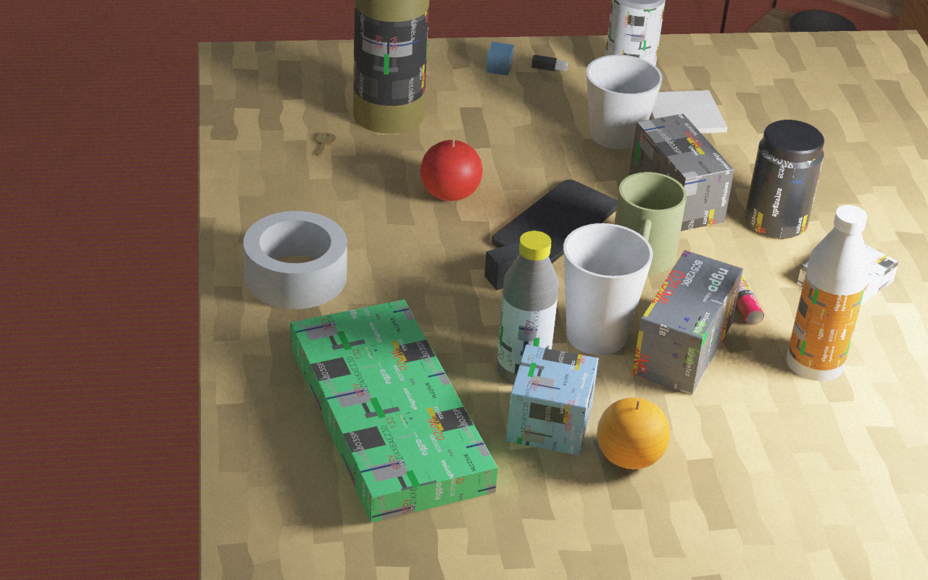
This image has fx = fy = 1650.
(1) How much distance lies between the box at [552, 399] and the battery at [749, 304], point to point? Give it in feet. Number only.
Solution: 1.0
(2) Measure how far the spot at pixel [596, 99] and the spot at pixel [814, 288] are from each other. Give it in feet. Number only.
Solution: 1.5
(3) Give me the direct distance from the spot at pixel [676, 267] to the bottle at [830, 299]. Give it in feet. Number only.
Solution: 0.5
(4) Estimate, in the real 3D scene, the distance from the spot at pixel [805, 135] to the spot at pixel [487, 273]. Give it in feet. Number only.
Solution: 1.3
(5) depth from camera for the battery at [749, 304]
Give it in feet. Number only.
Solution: 5.8
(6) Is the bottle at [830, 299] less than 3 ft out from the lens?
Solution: no
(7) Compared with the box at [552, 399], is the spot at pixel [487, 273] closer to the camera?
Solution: no
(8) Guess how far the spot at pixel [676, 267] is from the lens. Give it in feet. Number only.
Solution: 5.6
